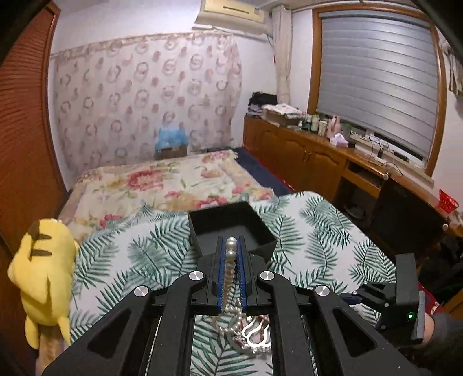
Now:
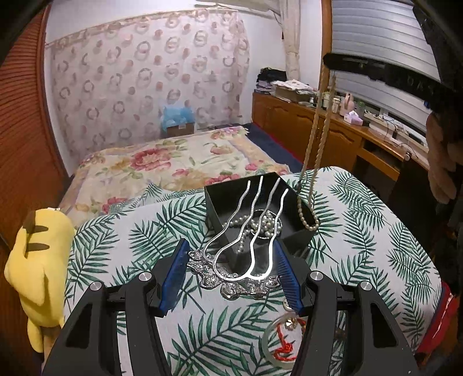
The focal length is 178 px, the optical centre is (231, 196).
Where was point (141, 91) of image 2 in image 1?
[138, 112]
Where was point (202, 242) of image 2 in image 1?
[185, 255]
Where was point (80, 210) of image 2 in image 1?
[79, 223]
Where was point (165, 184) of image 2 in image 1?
[158, 205]
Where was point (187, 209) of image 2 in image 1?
[174, 228]
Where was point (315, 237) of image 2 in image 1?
[278, 254]
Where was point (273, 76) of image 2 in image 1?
[264, 100]
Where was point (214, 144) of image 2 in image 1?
[204, 168]
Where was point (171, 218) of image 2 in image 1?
[161, 235]
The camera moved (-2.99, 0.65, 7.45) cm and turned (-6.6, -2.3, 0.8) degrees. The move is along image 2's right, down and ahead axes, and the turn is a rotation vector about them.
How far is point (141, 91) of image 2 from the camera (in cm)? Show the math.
Match in image 1: (138, 112)
Lens distortion: too large to triangulate
Estimated depth ~ 147.0 cm
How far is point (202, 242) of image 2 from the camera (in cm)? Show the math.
Match in image 1: (185, 255)
Lens distortion: small
Without the rotation = (185, 255) rotated by (6.6, 2.3, -0.8) degrees = (194, 233)
Disparity in y = 233 - 242 = -9 px, too small to triangulate
Estimated depth ~ 25.6 cm
